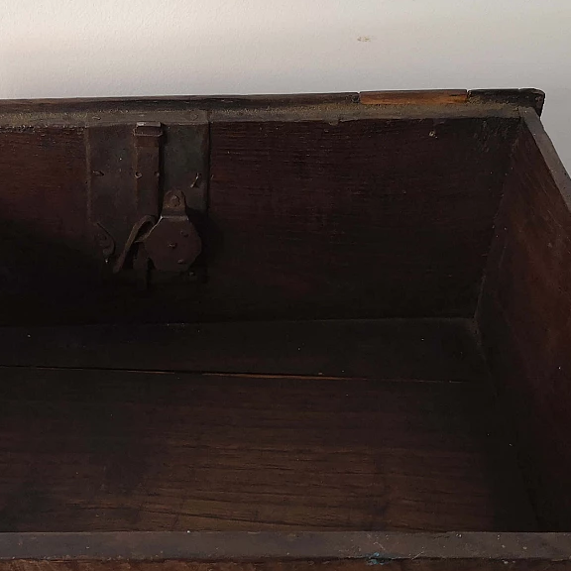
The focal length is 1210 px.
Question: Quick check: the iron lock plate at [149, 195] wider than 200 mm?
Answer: Nope

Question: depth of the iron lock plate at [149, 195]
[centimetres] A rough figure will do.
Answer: 73

